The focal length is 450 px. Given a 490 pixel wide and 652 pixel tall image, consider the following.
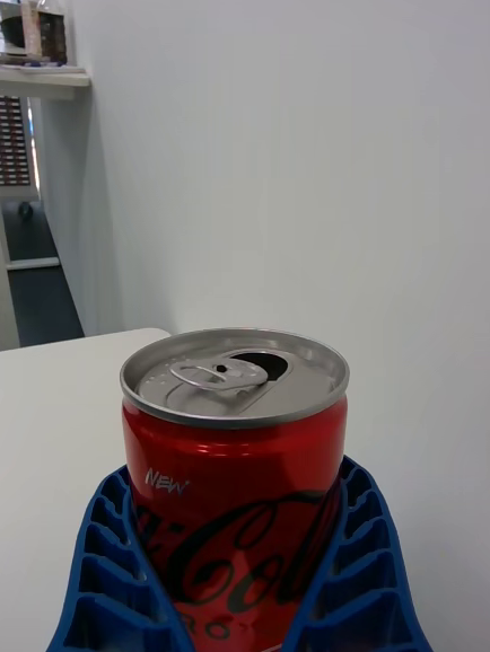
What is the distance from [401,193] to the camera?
30.6 cm

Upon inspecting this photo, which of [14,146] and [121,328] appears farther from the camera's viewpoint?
[14,146]

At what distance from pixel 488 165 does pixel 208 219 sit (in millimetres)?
395

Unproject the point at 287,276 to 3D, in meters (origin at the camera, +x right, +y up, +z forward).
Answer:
(0.042, 0.050, 0.450)

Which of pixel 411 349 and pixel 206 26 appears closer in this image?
pixel 411 349

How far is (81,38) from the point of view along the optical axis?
1.103 meters

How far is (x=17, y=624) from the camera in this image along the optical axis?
15.15 inches

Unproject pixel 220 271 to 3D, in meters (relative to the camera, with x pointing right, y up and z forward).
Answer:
(-0.032, 0.072, 0.587)

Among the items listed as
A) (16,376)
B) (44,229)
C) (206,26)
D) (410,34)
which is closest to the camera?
(410,34)

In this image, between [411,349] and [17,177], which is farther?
[17,177]

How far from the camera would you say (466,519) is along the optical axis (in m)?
0.302

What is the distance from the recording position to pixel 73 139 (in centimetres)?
144.2

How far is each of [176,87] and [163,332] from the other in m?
0.387

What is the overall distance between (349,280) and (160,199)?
0.482 meters

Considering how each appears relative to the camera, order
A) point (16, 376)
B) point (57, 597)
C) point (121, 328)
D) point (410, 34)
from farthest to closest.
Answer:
point (121, 328) > point (16, 376) > point (57, 597) > point (410, 34)

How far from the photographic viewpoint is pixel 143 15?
0.685 metres

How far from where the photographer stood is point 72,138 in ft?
4.793

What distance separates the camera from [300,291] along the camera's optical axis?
1.416ft

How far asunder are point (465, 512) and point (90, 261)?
145.8cm

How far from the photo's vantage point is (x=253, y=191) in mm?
479

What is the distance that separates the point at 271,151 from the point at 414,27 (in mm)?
180

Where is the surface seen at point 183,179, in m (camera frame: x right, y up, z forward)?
(-0.091, 0.215, 0.650)

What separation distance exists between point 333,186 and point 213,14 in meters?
0.288
